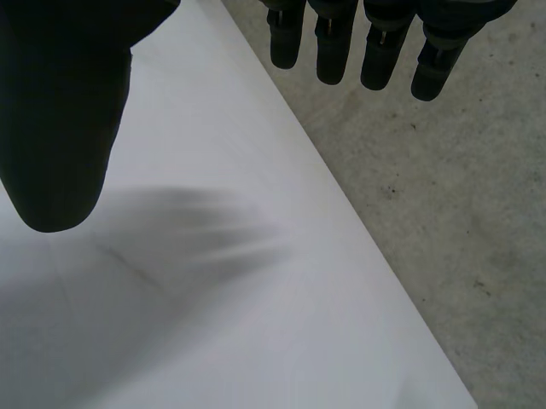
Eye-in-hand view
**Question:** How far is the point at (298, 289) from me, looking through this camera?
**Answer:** 11.8 in from the camera.

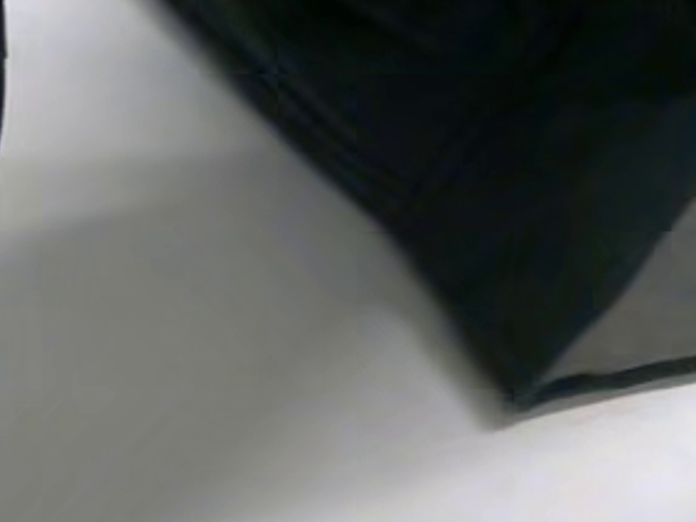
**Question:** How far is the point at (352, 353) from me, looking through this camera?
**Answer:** 7.0 in from the camera.

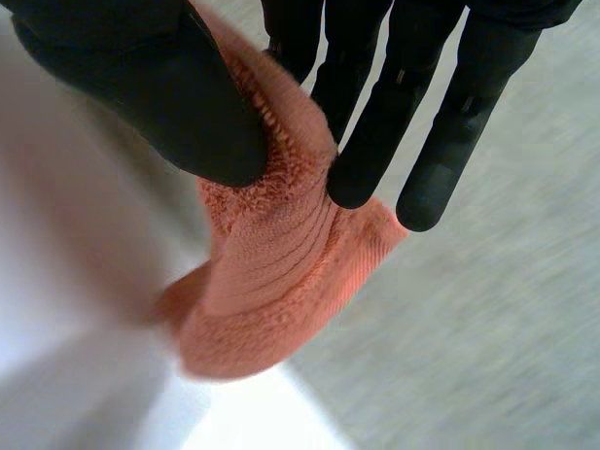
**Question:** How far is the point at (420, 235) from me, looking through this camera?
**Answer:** 18.9 in from the camera.

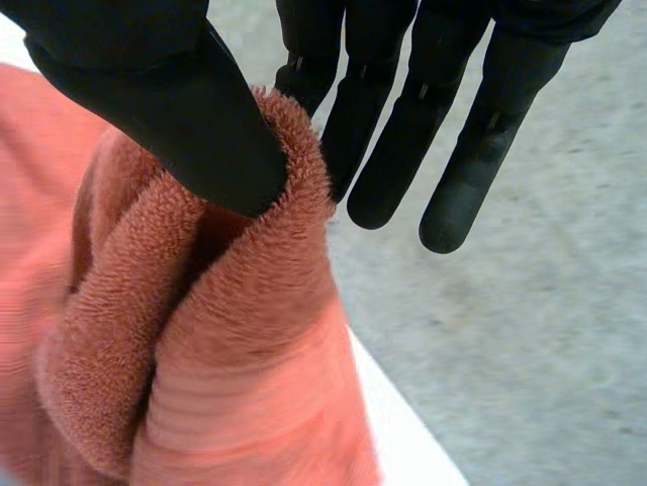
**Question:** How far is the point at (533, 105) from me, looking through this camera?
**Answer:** 18.7 in from the camera.

